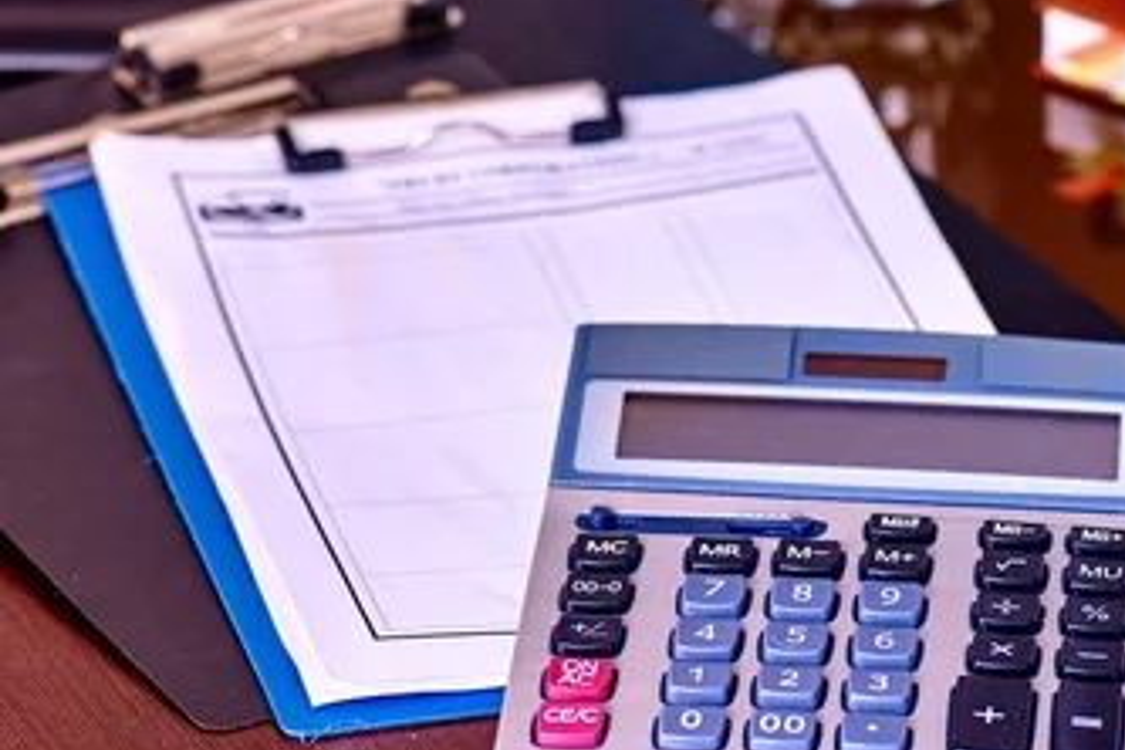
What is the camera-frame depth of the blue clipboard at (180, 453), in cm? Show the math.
Opposite edges: (46, 192), (465, 721)
Real size parallel to the image plane ≈ 14.8 cm
Apparent size = √((465 - 46)² + (721 - 192)²) = 675 px
Focal length ≈ 4560 px
Depth = focal length × real size / apparent size = 4560 × 14.8 / 675 = 100.0 cm
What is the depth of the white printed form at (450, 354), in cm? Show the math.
Opposite edges: (201, 462), (900, 157)
Real size parallel to the image plane ≈ 17.8 cm
Apparent size = √((900 - 201)² + (462 - 157)²) = 763 px
Depth = focal length × real size / apparent size = 4560 × 17.8 / 763 = 106.4 cm
